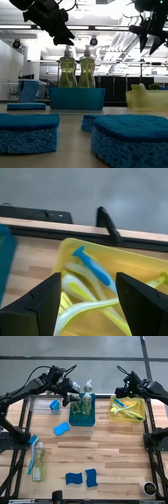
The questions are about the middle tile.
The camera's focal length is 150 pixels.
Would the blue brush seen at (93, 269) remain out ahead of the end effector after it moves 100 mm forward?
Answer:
Yes.
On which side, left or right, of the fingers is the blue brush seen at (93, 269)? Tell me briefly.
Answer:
Right, as far as I can tell.
